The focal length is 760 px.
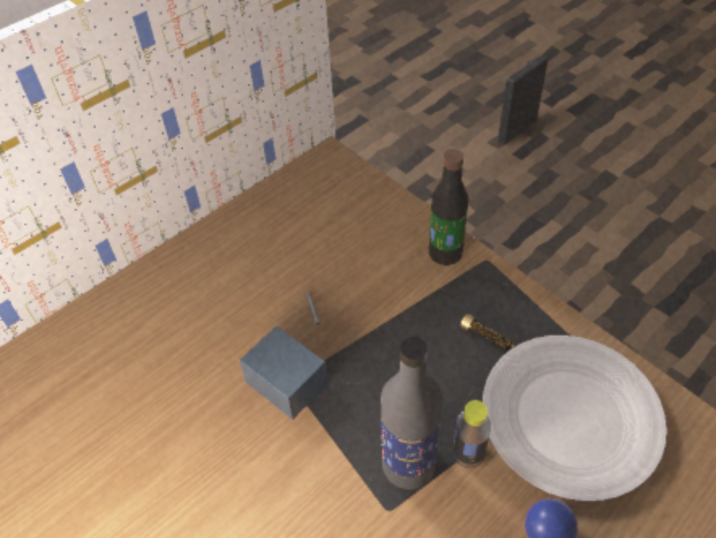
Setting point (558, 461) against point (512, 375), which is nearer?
point (558, 461)

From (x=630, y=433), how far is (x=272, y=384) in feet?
1.70

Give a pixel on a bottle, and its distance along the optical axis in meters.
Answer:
(449,213), 1.201 meters

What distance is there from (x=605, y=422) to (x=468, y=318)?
253 millimetres

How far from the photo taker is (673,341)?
7.192 feet

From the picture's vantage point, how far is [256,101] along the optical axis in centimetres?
131.5

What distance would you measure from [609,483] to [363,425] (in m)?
0.35

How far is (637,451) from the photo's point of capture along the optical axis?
1.07m

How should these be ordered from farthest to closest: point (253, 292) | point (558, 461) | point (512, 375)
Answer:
1. point (253, 292)
2. point (512, 375)
3. point (558, 461)

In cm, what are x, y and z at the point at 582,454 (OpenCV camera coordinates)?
(31.8, 26.2, 108.3)

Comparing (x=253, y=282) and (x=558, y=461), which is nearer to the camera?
(x=558, y=461)

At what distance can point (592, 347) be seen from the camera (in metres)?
1.17

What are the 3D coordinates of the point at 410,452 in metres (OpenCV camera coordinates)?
(0.067, 0.233, 0.975)

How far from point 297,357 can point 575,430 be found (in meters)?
0.42

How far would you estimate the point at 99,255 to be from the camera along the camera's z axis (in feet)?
4.16

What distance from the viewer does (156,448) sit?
1118 millimetres

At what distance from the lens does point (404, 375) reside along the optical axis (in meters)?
0.88

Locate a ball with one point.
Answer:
(551, 525)

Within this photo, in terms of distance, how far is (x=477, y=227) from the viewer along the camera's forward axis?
8.155 feet

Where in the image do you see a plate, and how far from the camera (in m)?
(574,417), 1.118 m
